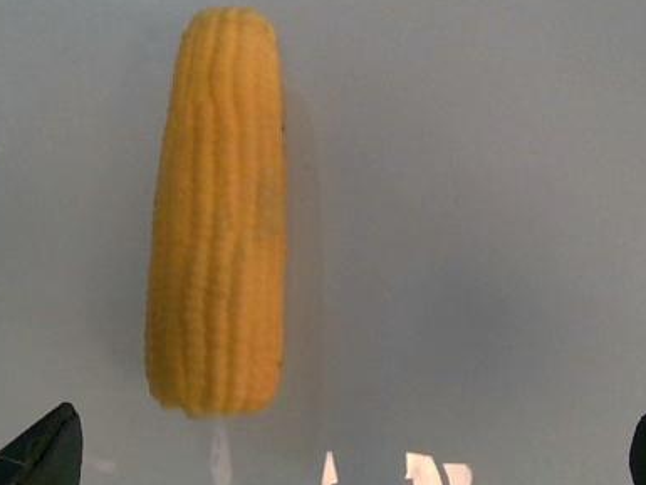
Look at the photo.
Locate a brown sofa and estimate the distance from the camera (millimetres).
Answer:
No brown sofa in view, so I can't say.
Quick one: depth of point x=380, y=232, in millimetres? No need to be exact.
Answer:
277mm from the camera.
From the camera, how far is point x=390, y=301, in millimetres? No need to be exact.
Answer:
273mm from the camera.
